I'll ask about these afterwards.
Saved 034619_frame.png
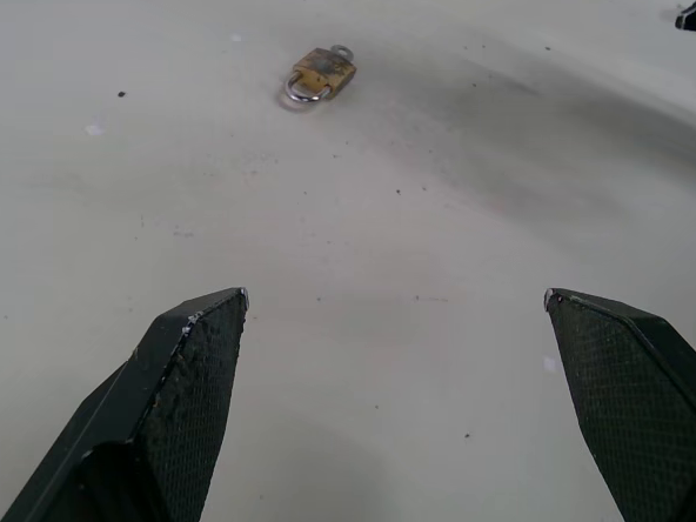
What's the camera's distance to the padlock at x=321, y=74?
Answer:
22.5 centimetres
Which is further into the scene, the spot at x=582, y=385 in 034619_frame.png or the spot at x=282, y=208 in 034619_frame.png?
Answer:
the spot at x=282, y=208 in 034619_frame.png
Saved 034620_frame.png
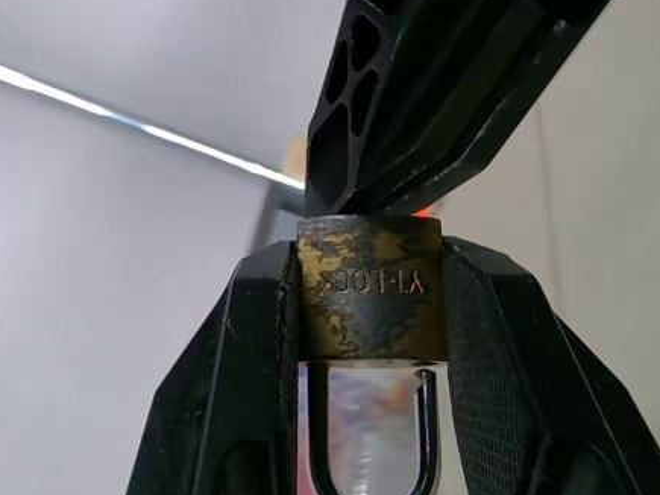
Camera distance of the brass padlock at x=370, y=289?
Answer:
9.2 centimetres
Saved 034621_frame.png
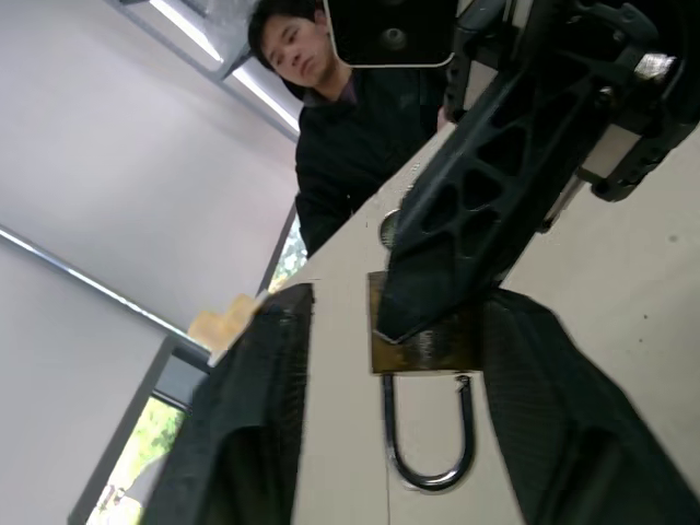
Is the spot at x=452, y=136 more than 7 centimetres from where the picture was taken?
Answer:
yes
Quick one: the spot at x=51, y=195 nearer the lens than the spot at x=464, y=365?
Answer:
no
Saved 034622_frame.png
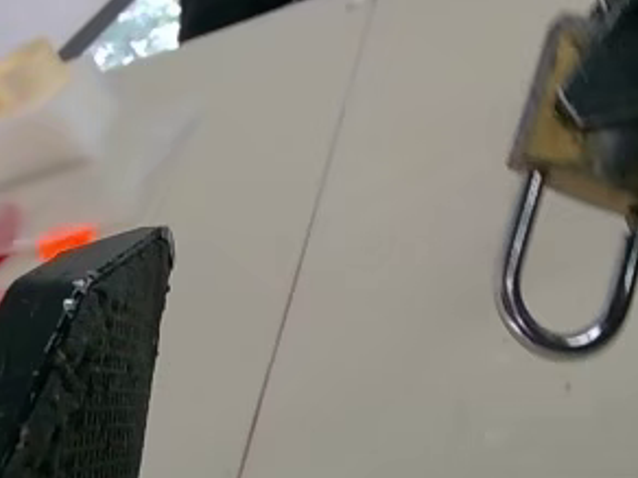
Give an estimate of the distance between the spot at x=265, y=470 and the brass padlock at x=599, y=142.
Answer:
22.9 centimetres
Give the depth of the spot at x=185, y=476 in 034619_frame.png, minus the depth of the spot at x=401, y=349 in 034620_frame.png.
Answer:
-2.5 centimetres
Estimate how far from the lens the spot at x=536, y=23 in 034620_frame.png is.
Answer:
7.5 centimetres
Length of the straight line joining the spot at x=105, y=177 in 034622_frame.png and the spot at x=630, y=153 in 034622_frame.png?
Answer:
51.1 centimetres
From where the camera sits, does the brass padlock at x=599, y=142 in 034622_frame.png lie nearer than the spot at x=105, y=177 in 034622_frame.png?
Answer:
yes
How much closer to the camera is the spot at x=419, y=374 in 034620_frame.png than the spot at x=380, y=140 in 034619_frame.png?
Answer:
11.0 centimetres
